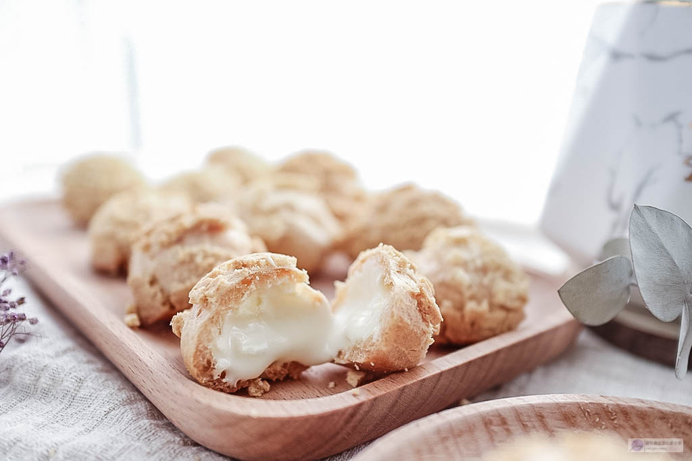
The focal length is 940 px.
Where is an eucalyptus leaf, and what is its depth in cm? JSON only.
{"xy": [599, 291], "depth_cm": 36.7}
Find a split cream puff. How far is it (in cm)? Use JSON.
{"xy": [301, 320], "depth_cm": 36.1}
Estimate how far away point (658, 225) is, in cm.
34.6
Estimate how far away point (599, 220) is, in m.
0.440
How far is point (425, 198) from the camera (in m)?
0.484
